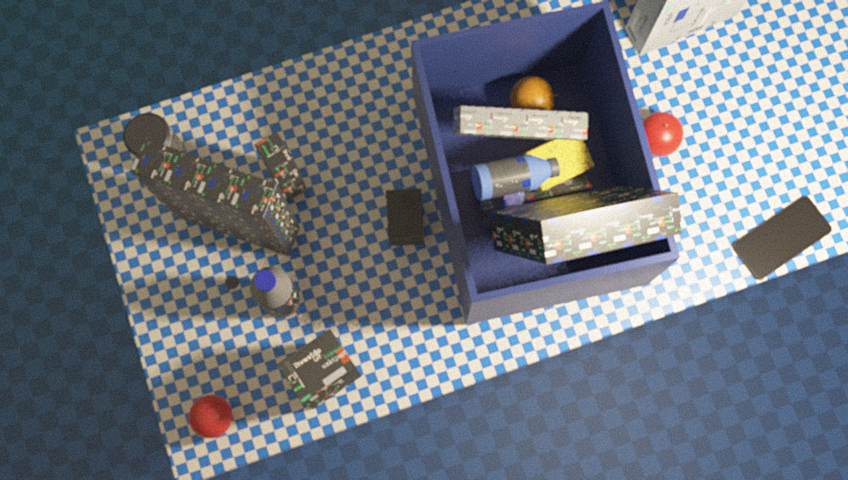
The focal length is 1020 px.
Input: Depth of the point at (x=494, y=464) from the viewer, in metres?
Output: Roughly 2.49 m
Input: Would you say the box located at (x=519, y=123) or the point at (x=763, y=403) is farther from the camera?
Output: The point at (x=763, y=403)
Input: Tell me how far into the scene the point at (x=584, y=15) sits, measured from the camera. Report lengths in metres.
Output: Roughly 1.53 m
Input: Is it the point at (x=606, y=404) or the point at (x=561, y=274) that's closer to the camera?
Output: The point at (x=561, y=274)
Input: Along the viewing direction, how far away is the bottle located at (x=275, y=292), in metres?
Output: Roughly 1.50 m
Input: Depth estimate for the point at (x=147, y=475), please. Report lengths in metres.
Output: Roughly 2.49 m
Input: Depth of the point at (x=563, y=71) from the viewer, in metres?
Output: Roughly 1.72 m
Input: The box located at (x=519, y=123) is how far from the bottle located at (x=275, y=292), in metres?
Output: Roughly 0.44 m
